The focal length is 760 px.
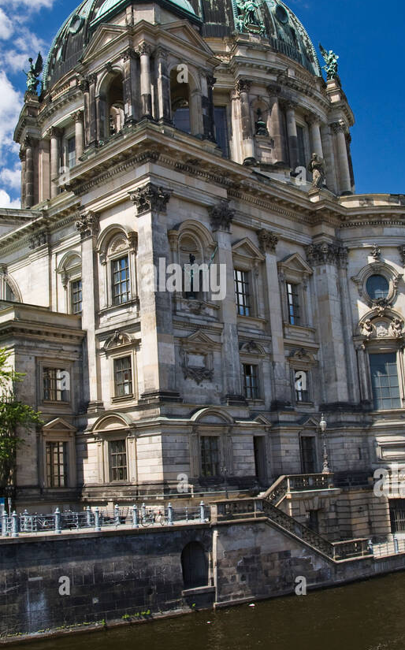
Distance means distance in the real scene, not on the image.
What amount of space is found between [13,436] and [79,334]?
6391mm

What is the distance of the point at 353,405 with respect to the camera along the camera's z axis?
1736 inches

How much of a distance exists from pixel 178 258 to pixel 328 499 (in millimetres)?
14276

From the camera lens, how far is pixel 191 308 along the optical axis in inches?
1402

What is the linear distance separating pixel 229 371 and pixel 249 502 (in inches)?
311

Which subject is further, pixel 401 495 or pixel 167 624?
pixel 401 495

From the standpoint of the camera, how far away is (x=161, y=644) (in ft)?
73.3

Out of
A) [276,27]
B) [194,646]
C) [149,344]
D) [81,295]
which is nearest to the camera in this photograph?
[194,646]

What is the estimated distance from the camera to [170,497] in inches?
1240

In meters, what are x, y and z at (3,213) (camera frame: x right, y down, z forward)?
(-12.29, -6.91, 46.63)

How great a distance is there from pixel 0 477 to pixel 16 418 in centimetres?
448

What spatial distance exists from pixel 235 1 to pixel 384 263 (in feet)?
73.9

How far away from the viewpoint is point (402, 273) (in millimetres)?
46753

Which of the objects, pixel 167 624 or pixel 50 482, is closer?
pixel 167 624

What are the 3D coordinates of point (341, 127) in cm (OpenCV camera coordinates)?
(1053, -1500, 5779)

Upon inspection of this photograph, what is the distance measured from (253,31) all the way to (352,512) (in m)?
32.6

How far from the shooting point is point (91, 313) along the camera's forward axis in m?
37.5

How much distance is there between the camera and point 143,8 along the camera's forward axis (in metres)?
38.2

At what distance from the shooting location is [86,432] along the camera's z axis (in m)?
36.0

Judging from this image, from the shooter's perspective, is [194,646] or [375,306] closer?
[194,646]

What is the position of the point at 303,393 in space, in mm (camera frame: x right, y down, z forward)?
(5713, 3867, 43206)

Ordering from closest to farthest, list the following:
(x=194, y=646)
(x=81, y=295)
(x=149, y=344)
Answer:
1. (x=194, y=646)
2. (x=149, y=344)
3. (x=81, y=295)

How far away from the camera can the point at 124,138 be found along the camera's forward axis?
35473mm
